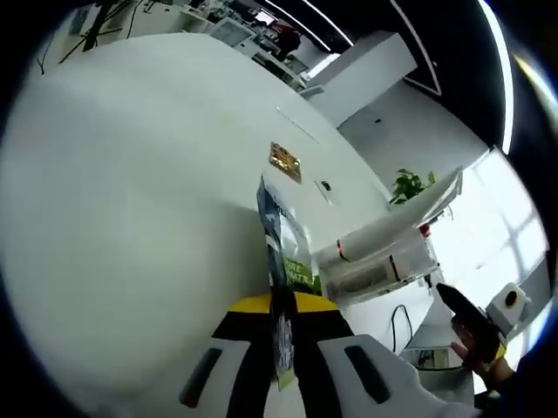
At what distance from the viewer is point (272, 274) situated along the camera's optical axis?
0.101m

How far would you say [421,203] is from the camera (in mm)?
131

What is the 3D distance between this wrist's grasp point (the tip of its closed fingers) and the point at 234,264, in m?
0.037

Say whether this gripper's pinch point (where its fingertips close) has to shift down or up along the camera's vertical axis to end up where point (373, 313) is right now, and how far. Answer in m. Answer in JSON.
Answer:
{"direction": "down", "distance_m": 0.121}

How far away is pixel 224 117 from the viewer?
0.776 feet

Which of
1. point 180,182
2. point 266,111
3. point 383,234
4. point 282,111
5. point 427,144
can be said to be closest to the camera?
point 180,182

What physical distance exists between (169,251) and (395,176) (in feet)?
9.778

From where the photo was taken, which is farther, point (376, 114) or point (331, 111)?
point (376, 114)

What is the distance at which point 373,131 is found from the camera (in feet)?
9.571

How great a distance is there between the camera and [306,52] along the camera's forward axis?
3893 millimetres

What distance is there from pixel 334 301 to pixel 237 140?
234 mm

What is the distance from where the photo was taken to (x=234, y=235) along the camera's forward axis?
150 mm

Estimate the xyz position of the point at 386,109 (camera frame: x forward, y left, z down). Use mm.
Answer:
(2807, -2039, -1951)

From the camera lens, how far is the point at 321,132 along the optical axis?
634mm

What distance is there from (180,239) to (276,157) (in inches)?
7.97

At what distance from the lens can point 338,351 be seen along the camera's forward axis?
0.159ft

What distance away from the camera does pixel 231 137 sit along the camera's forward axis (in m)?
0.224

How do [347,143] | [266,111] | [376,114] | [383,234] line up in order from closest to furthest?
[383,234] → [266,111] → [347,143] → [376,114]

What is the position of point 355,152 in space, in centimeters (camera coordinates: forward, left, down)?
(108.8, -46.9, -36.1)

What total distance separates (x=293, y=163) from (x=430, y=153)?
9.505 ft

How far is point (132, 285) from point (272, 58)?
2.632 metres

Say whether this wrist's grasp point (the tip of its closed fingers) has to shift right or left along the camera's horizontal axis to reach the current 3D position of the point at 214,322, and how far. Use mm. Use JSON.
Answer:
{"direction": "left", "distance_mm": 42}

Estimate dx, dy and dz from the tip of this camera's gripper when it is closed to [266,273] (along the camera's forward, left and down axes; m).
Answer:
(0.027, 0.011, 0.006)

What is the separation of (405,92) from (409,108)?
52.4cm

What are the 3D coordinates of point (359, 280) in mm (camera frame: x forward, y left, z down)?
(166, -78, 73)

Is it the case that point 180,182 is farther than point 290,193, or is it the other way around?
point 290,193

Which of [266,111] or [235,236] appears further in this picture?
[266,111]
